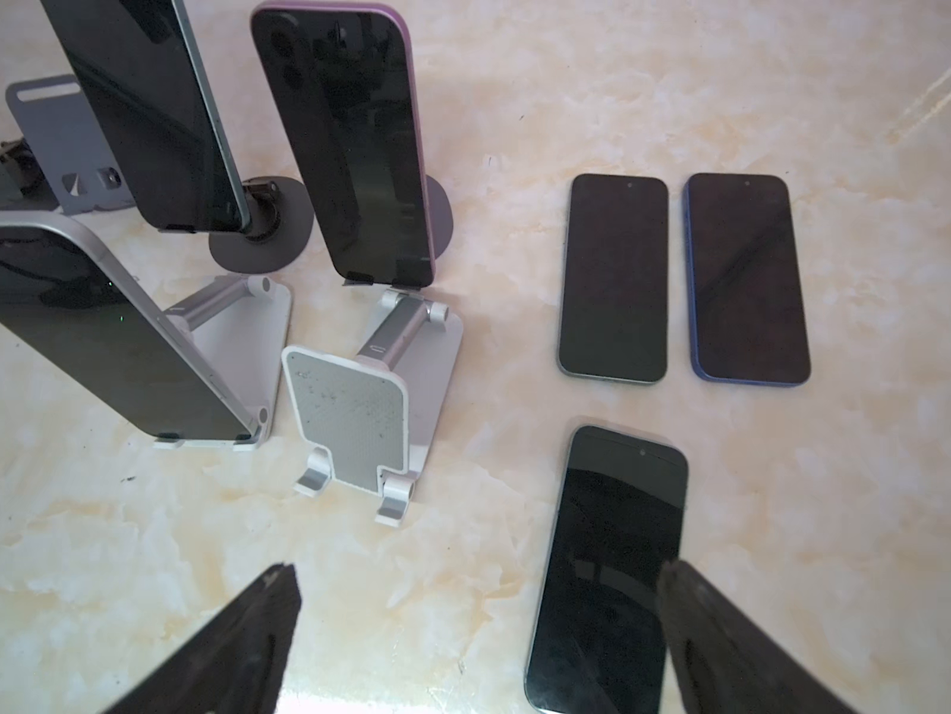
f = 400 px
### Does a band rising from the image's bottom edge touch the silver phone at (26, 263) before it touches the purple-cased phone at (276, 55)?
yes

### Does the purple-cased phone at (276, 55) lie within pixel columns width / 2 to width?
no

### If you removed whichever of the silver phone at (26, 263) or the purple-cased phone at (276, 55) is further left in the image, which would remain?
the purple-cased phone

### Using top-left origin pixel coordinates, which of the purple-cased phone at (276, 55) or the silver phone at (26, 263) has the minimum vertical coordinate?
the purple-cased phone

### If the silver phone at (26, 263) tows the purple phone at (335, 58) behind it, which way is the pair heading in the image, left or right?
left

